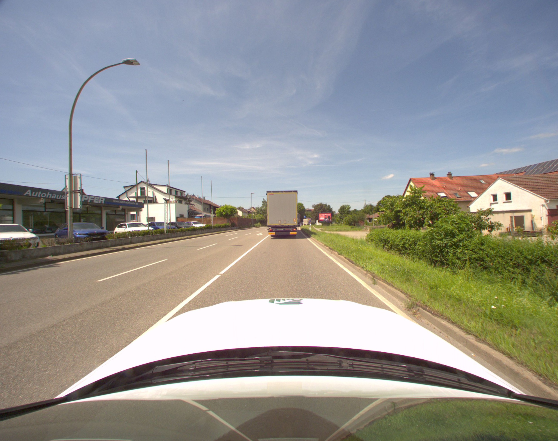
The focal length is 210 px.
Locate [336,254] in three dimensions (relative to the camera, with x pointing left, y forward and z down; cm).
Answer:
(-223, 866, 143)

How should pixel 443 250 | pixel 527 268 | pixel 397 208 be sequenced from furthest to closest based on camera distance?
pixel 397 208 > pixel 443 250 > pixel 527 268

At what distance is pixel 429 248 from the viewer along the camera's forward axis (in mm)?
7730

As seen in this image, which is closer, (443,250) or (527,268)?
(527,268)

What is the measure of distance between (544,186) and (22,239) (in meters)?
41.2

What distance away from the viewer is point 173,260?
27.2 feet

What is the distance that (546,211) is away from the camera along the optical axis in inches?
790

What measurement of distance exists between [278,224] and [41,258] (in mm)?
12794

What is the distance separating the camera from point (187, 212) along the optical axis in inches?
1691

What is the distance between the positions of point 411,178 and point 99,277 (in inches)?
1749

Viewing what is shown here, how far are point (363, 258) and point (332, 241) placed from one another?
5.25 meters

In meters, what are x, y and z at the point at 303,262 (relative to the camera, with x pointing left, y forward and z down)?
(-0.75, 7.45, 1.54)

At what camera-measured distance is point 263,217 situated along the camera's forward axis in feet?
195

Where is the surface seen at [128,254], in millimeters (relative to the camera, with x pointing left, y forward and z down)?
(7594, 10289, 1694)

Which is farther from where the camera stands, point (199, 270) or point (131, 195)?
point (131, 195)

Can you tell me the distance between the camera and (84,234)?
12775mm

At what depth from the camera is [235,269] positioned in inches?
261

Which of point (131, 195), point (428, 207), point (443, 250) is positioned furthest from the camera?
point (131, 195)

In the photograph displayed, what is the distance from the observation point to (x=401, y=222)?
12469 mm

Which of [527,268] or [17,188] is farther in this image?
[17,188]

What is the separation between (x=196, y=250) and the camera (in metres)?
11.0

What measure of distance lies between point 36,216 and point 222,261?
107 feet

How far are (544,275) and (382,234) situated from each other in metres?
7.24
